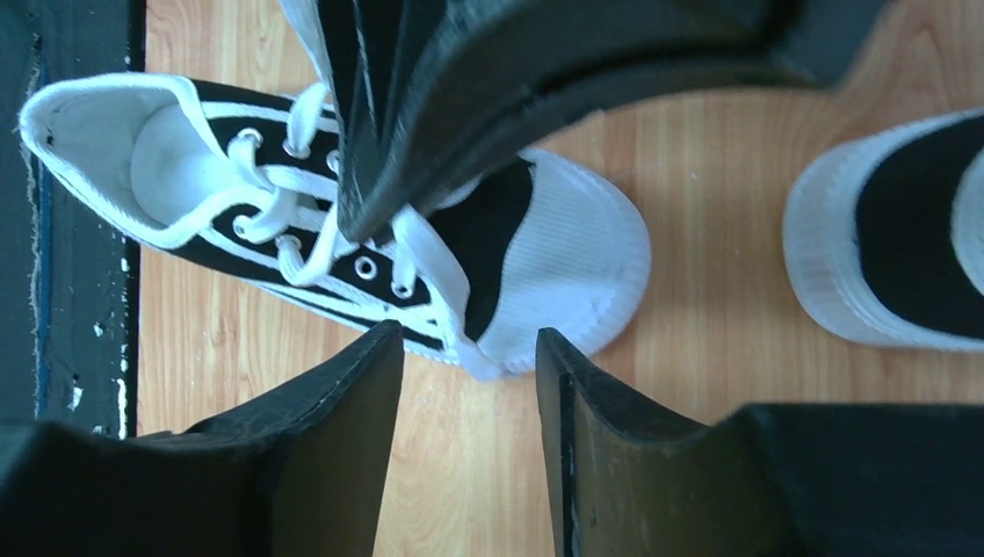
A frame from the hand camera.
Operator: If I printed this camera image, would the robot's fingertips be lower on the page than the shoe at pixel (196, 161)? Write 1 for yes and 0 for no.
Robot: 1
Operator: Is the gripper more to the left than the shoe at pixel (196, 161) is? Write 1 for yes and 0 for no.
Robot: 0
